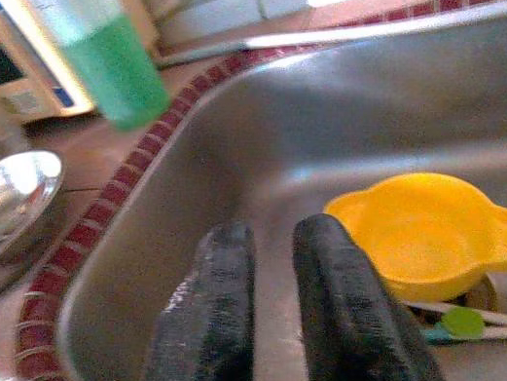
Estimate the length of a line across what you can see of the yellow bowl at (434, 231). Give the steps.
Actual size ~ 10.0 cm
Edges: (408, 174), (464, 293)
Size in pixels = sqrt((464 - 408)**2 + (293 - 174)**2) = 132 px
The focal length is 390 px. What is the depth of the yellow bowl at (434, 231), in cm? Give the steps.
Distance = focal length * actual size / size in pixels = 390 * 10.0 / 132 = 29.5 cm
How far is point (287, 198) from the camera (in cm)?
41.9
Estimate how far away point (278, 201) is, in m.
0.419
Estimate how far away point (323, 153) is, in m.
0.403
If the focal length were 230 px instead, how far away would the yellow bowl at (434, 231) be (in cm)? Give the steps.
Distance = focal length * actual size / size in pixels = 230 * 10.0 / 132 = 17.4 cm
